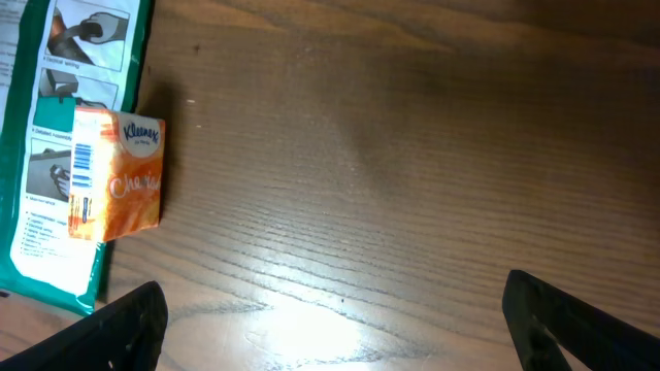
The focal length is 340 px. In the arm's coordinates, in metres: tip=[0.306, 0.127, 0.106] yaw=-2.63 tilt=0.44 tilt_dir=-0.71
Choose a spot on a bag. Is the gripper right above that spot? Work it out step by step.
Bag: at (80, 39)
Where the gripper would land: (357, 237)
Gap right in the picture ≈ -0.181 m
Gap up in the picture ≈ 0.127 m
Picture right, in the arm's axes = (cos(yaw), sin(yaw)) = (cos(-2.63), sin(-2.63)) = (-0.872, -0.490)
Picture up, in the arm's axes = (-sin(yaw), cos(yaw)) = (0.490, -0.872)
Move = gap right * picture right + gap up * picture up = -0.181 * (-0.872, -0.490) + 0.127 * (0.490, -0.872) = (0.220, -0.022) m
Goal = tip + move = (0.306, 0.127) + (0.220, -0.022) = (0.526, 0.105) m
Distance to move = sqrt(0.220^2 + (-0.022)^2) = 0.221 m
Lined up (within 0.02 m)? 0.221 >= 0.02, so no
